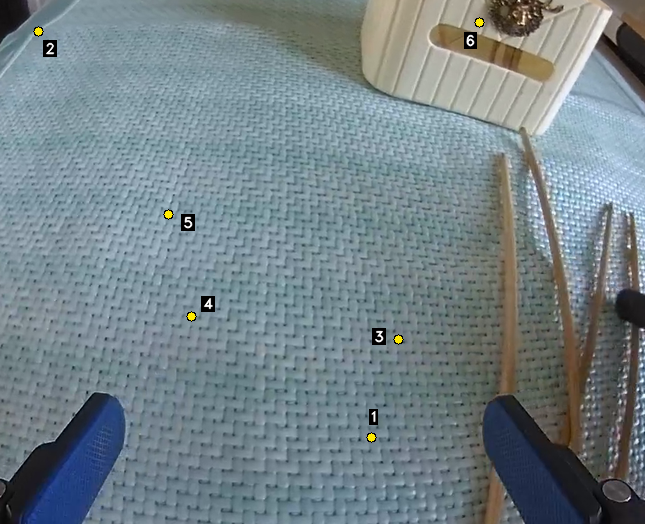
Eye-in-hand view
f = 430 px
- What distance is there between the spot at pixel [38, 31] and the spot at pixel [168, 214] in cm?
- 28.4 cm
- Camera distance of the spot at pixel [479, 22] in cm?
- 23.8 cm
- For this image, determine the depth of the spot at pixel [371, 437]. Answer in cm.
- 15.5 cm
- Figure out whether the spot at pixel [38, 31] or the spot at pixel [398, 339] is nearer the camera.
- the spot at pixel [398, 339]
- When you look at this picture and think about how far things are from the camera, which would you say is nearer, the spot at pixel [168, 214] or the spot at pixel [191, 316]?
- the spot at pixel [191, 316]
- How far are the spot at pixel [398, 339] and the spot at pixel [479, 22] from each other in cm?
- 21.0 cm
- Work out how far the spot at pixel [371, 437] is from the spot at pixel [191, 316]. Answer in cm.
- 8.8 cm
